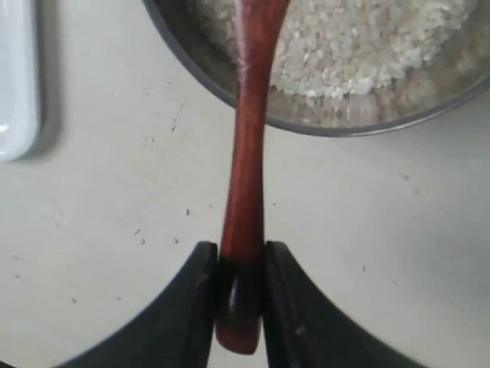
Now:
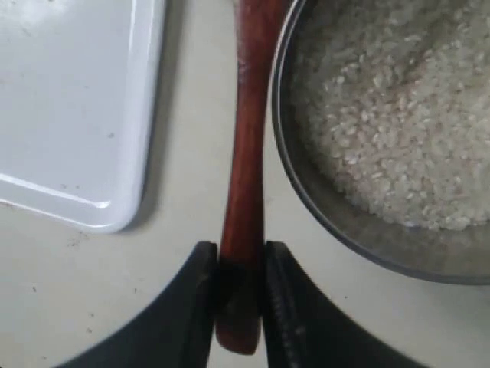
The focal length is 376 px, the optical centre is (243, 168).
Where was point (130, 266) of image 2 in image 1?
[46, 199]
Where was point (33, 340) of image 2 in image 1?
out of view
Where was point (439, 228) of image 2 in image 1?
[343, 95]
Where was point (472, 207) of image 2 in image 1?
[374, 64]
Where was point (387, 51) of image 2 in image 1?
out of view
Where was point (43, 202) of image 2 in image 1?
out of view
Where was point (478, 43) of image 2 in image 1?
out of view
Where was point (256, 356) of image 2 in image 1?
hidden
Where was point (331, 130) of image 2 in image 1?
out of view
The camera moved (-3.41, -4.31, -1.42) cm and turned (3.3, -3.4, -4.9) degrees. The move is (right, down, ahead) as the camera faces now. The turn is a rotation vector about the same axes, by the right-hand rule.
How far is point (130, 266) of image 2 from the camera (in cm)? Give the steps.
In image 1: (46, 199)
Lens distortion: small
Without the rotation = (46, 199) rotated by (-3.3, 3.4, 4.9) degrees = (70, 204)
Shift in y = 204 - 266 = -62 px
Pixels from centre = 204 - 168 = 36 px
Depth = (focal length * move down - pixels from centre * move ahead) / shift = (376 * (-4.31) - 36 * (-1.42)) / (-62) = (-1620.56 - (-51.12)) / (-62) = -1569.44 / (-62) = 25.3 cm
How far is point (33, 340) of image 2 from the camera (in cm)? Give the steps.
In image 1: out of view, so can't triangulate
Depth ≈ 30.1 cm
